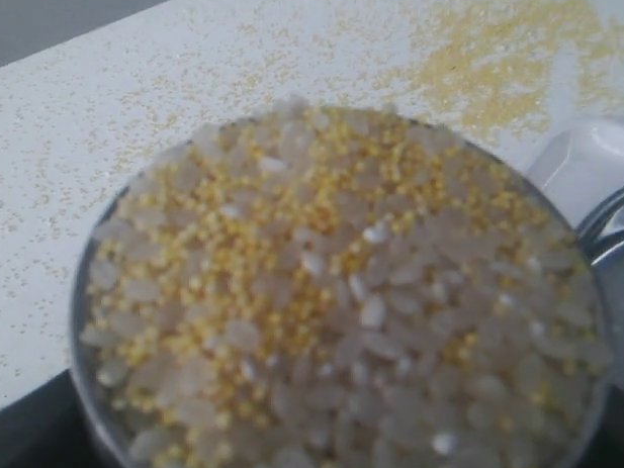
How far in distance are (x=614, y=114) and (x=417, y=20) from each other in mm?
157

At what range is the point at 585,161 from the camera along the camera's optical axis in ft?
0.92

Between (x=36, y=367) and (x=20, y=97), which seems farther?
(x=20, y=97)

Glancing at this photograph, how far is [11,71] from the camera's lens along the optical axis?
1.420 feet

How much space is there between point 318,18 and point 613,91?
221 millimetres

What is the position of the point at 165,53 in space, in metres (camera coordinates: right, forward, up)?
(-0.121, 0.409, 0.150)

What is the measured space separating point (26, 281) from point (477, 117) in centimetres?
29.7

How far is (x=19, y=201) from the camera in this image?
0.34 meters

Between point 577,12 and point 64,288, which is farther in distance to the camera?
point 577,12

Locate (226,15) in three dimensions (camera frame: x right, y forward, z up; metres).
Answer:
(-0.074, 0.423, 0.188)

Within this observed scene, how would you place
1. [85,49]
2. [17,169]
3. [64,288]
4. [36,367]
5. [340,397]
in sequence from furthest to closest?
[85,49]
[17,169]
[64,288]
[36,367]
[340,397]

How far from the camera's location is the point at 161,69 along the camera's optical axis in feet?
1.31

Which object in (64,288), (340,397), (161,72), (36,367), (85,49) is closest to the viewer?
(340,397)

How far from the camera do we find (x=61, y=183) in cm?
34.8

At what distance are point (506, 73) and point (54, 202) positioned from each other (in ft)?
1.04

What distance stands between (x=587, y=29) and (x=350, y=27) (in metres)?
0.17

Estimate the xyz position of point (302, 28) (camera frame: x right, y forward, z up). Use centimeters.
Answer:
(-0.7, 39.6, 16.5)

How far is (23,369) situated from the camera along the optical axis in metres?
0.28

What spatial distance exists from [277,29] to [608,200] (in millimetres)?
288

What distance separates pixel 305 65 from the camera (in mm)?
371

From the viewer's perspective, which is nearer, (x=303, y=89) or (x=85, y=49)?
(x=303, y=89)

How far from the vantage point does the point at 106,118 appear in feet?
1.24

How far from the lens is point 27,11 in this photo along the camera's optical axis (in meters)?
0.43
